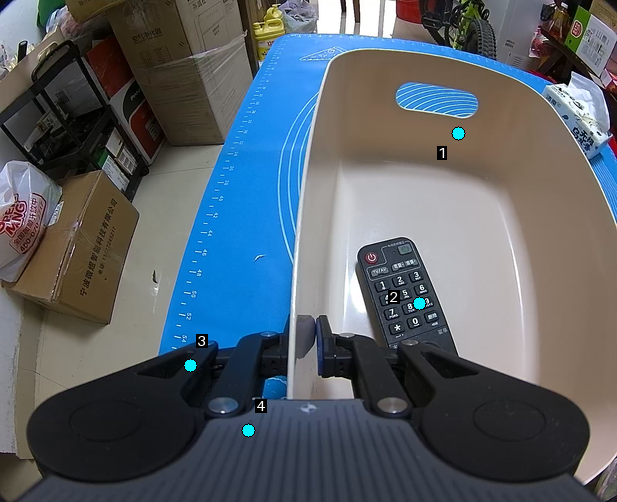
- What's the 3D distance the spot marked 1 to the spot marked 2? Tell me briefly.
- Just about 17.5 cm.
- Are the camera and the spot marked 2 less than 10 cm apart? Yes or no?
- no
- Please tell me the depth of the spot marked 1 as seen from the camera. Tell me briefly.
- Around 24.0 cm.
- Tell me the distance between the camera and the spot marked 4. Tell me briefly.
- Its depth is about 5.1 cm.
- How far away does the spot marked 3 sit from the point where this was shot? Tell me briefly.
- Looks like 7.4 cm.
